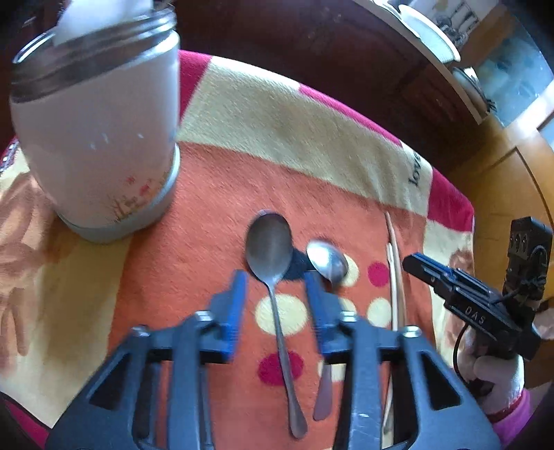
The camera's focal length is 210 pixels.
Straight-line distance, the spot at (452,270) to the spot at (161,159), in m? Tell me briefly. Straight-line distance, the spot at (452,270) to the spot at (161,159): 0.277 m.
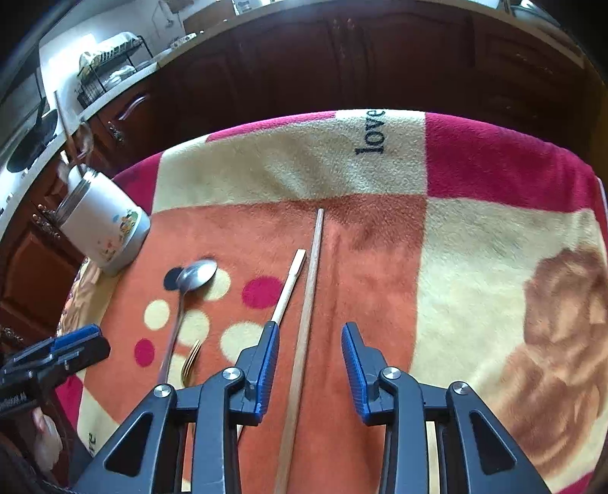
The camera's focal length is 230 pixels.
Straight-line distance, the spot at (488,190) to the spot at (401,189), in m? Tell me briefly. Straight-line distance, the spot at (488,190) to the spot at (401,189): 0.081 m.
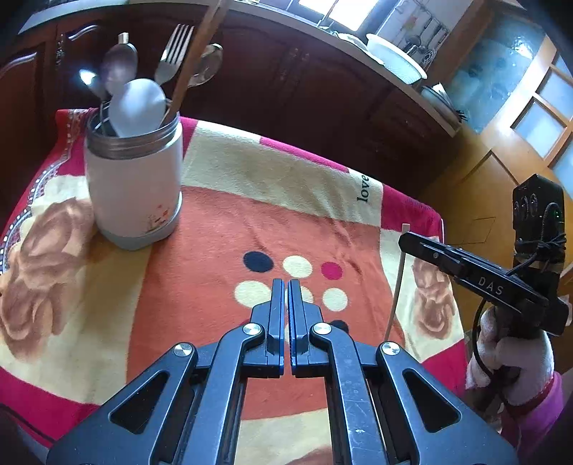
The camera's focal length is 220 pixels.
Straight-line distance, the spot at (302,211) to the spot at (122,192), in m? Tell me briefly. Straight-line distance, the spot at (302,211) to the spot at (122,192): 0.239 m.
